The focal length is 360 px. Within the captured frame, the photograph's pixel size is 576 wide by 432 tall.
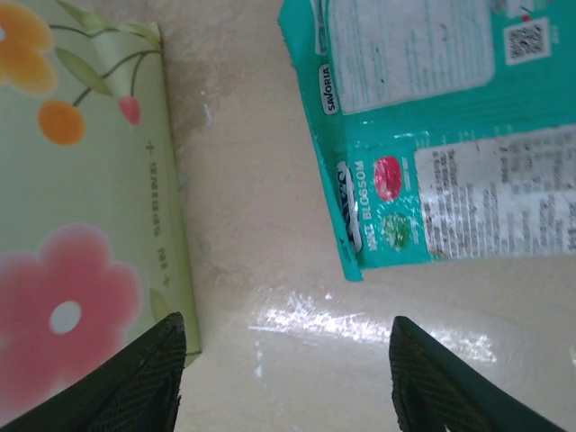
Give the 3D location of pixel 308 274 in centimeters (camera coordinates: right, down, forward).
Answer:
(1.2, 3.4, 19.6)

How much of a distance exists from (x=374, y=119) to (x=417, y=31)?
0.112ft

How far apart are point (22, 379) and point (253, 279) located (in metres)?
0.116

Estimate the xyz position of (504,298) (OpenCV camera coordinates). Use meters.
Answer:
(0.100, 0.039, 0.160)

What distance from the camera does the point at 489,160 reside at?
0.419 feet

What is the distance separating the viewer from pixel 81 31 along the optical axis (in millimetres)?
147

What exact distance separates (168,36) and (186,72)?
2.2cm

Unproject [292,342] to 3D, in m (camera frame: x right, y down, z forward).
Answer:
(0.004, 0.077, 0.211)

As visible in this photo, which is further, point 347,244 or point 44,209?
point 347,244

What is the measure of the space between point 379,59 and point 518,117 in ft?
0.175

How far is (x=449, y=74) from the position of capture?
0.127 metres

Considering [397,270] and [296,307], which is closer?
[397,270]

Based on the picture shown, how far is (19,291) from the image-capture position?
120mm

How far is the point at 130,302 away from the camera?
0.163 m

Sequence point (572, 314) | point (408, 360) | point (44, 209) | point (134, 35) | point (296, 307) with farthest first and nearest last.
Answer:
point (296, 307) > point (134, 35) > point (572, 314) > point (44, 209) > point (408, 360)

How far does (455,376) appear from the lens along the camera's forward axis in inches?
2.58

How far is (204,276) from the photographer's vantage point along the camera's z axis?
225 mm

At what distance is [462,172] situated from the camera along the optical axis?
0.132 metres

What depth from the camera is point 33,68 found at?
125mm

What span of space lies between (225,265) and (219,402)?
0.341ft

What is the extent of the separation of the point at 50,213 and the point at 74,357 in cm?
5.8

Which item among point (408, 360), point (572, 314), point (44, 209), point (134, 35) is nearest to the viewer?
point (408, 360)
